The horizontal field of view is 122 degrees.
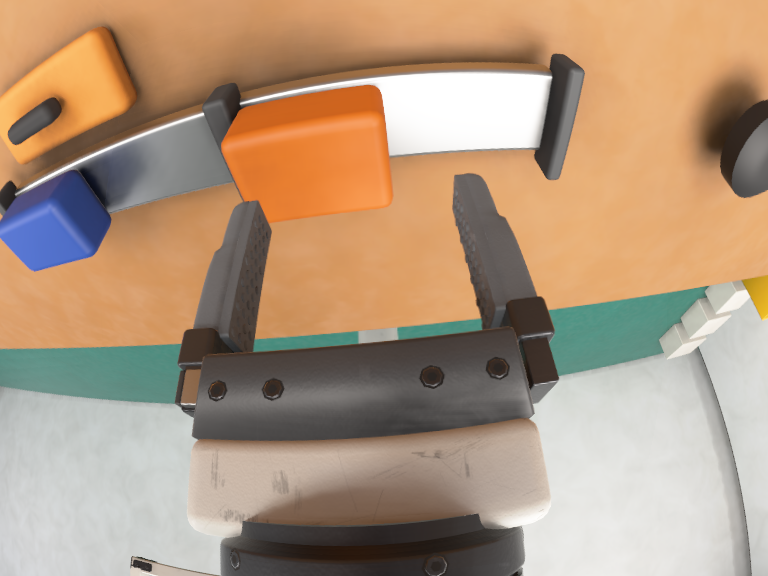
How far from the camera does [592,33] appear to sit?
15.3 centimetres

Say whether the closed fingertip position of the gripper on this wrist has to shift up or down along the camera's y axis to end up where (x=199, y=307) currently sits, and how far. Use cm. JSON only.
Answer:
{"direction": "down", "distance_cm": 3.6}

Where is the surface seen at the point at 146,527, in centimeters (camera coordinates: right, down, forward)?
(-237.0, 239.0, 249.0)

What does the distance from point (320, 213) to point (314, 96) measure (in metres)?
0.058

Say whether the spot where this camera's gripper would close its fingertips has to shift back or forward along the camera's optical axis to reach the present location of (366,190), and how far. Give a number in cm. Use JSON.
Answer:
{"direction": "forward", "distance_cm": 3.9}

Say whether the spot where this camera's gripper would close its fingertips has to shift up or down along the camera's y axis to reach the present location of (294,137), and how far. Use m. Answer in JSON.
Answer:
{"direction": "up", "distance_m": 0.032}

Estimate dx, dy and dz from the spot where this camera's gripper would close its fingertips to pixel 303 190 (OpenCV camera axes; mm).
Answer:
(-28, -15, 37)

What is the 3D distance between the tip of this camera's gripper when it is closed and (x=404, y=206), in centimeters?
14.9

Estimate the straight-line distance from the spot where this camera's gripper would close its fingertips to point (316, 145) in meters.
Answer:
0.039

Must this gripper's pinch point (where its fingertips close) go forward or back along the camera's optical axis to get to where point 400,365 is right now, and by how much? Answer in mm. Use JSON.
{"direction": "back", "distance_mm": 58}

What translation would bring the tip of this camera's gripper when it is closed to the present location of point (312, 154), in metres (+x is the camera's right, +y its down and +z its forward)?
(-0.021, -0.027, 0.021)

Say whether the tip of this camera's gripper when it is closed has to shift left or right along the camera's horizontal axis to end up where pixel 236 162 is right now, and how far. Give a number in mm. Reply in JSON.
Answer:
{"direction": "left", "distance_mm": 56}

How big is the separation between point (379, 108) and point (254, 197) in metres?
0.073

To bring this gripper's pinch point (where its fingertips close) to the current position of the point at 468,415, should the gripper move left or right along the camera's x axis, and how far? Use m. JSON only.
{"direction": "right", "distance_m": 0.025}

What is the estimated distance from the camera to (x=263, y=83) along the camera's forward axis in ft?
0.592

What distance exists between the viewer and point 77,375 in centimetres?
273.8

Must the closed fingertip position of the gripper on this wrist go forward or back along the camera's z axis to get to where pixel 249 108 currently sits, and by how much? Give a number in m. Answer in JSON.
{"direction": "forward", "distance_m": 0.028}

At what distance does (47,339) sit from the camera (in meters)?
0.420

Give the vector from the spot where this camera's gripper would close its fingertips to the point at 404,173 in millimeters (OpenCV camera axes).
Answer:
(24, -49, 118)

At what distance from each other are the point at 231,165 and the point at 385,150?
2.76 inches
